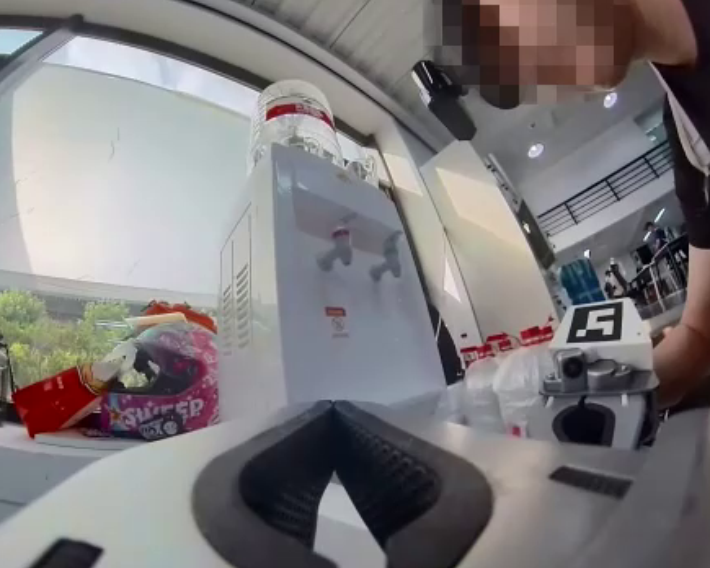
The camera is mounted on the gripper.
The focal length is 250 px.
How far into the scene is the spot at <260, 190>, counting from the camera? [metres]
Estimated at 0.322 m.
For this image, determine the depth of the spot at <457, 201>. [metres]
Maybe 1.469 m.
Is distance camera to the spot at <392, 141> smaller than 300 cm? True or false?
true
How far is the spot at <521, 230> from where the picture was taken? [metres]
Around 1.163 m.
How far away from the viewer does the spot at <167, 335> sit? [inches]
16.5 in from the camera.
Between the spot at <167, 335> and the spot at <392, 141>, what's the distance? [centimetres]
Around 214.2 cm, point to point.
